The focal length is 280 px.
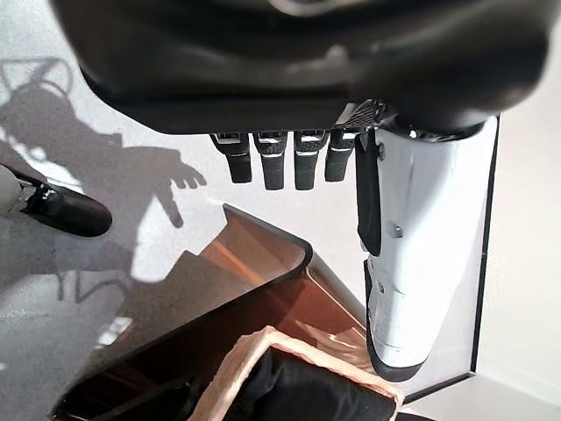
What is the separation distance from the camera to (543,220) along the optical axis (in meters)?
1.190

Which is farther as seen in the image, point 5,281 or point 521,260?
point 521,260

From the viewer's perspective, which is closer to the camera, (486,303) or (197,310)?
(197,310)

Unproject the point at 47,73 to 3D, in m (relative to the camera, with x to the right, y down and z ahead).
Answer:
(-0.368, -0.203, 0.432)

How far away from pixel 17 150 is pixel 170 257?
28.1 cm

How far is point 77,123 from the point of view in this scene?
1.491 ft

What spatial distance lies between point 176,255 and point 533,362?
1538 millimetres

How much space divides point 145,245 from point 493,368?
162.6cm

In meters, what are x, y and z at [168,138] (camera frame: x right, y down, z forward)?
(-0.226, -0.128, 0.535)

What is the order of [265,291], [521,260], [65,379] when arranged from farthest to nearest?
[521,260], [65,379], [265,291]

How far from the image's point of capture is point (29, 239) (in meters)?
0.425

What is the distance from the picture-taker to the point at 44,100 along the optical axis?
430mm

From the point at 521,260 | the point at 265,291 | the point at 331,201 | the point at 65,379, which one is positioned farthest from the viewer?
the point at 521,260

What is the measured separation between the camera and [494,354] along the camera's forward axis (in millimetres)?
1334

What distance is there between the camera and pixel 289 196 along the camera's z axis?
70.6 cm

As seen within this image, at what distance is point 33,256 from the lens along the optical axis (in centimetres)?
42.9

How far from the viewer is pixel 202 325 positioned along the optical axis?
355 mm

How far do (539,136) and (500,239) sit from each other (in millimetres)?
472

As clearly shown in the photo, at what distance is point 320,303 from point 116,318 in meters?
0.388

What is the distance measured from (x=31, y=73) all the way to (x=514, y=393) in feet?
6.107

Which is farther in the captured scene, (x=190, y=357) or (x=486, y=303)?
(x=486, y=303)

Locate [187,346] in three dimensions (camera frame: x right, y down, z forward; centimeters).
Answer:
(-13.1, 18.1, 36.7)

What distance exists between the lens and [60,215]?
41.1 centimetres
